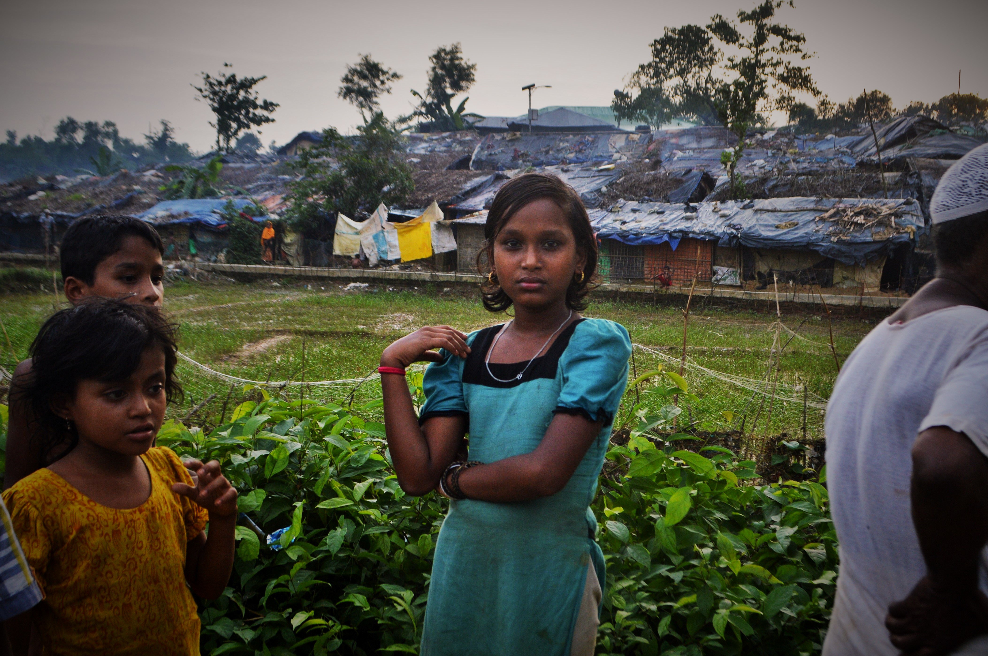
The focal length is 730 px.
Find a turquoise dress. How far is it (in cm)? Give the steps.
Location: (521, 541)
Edges: (491, 653), (574, 322)
Apparent size = √((574 − 491)² + (653 − 322)²) = 341 px
True size ≈ 52.9 cm
Depth = focal length × true size ÷ apparent size = 730 × 52.9 ÷ 341 = 113.2 cm
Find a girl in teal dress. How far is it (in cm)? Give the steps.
Location: (515, 438)
Edges: (499, 655), (535, 174)
Apparent size = √((535 − 499)² + (655 − 174)²) = 482 px
True size ≈ 75.6 cm
Depth = focal length × true size ÷ apparent size = 730 × 75.6 ÷ 482 = 114.5 cm
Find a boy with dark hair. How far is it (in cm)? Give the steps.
Location: (89, 275)
Edges: (4, 486), (134, 218)
Apparent size = √((134 − 4)² + (486 − 218)²) = 298 px
True size ≈ 61.8 cm
Depth = focal length × true size ÷ apparent size = 730 × 61.8 ÷ 298 = 151.4 cm
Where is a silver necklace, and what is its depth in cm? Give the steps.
Location: (530, 361)
Edges: (487, 370), (572, 315)
Apparent size = √((572 − 487)² + (370 − 315)²) = 101 px
True size ≈ 16.9 cm
Depth = focal length × true size ÷ apparent size = 730 × 16.9 ÷ 101 = 122.1 cm
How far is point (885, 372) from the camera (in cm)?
97.6
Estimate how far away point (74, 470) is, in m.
1.107
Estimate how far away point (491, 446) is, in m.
1.155
